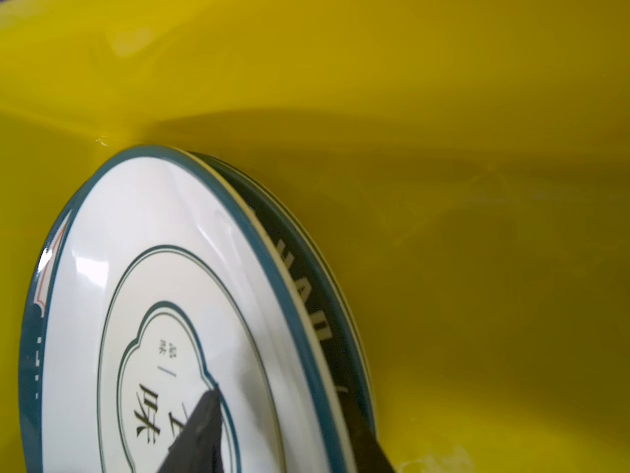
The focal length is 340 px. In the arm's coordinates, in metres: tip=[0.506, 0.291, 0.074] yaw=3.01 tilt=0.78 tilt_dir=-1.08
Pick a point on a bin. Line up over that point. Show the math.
Bin: pixel (579, 223)
Spot straight below the gripper: (267, 407)
Error right in the image ≈ 0.082 m
Error up in the image ≈ 0.047 m
Image right, in the arm's axes = (cos(yaw), sin(yaw)) = (cos(3.01), sin(3.01)) = (-0.991, 0.131)
Image up, in the arm's axes = (-sin(yaw), cos(yaw)) = (-0.131, -0.991)
Move = error right × image right + error up × image up = 0.082 × (-0.991, 0.131) + 0.047 × (-0.131, -0.991) = (-0.087, -0.036) m
New position = tip + move = (0.506, 0.291) + (-0.087, -0.036) = (0.419, 0.255) m
Distance to move = √((-0.087)² + (-0.036)²) = 0.094 m
Lined up before moving (within 0.02 m)? 0.094 ≥ 0.02, so no
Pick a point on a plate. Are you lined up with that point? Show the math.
Plate: pixel (165, 306)
Spot straight below the gripper: (267, 407)
Error right in the image ≈ -0.051 m
Error up in the image ≈ 0.021 m
Image right, in the arm's axes = (cos(yaw), sin(yaw)) = (cos(3.01), sin(3.01)) = (-0.991, 0.131)
Image up, in the arm's axes = (-sin(yaw), cos(yaw)) = (-0.131, -0.991)
Move = error right × image right + error up × image up = -0.051 × (-0.991, 0.131) + 0.021 × (-0.131, -0.991) = (0.048, -0.027) m
New position = tip + move = (0.506, 0.291) + (0.048, -0.027) = (0.554, 0.264) m
Distance to move = √(0.048² + (-0.027)²) = 0.055 m
Lined up (within 0.02 m)? 0.055 ≥ 0.02, so no
